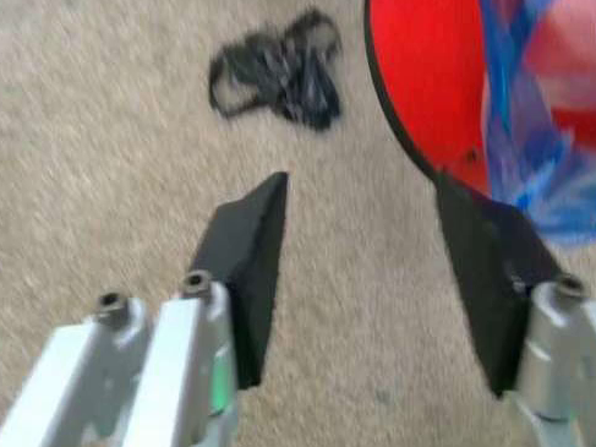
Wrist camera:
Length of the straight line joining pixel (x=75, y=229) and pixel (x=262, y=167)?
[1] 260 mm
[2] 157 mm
2
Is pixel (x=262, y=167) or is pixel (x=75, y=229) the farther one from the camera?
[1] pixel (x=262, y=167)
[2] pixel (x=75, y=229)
1
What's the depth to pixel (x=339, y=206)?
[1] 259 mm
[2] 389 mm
2
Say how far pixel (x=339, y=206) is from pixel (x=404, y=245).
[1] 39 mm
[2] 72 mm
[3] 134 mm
2
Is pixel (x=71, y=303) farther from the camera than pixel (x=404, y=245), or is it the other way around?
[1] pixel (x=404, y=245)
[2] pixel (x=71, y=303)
1
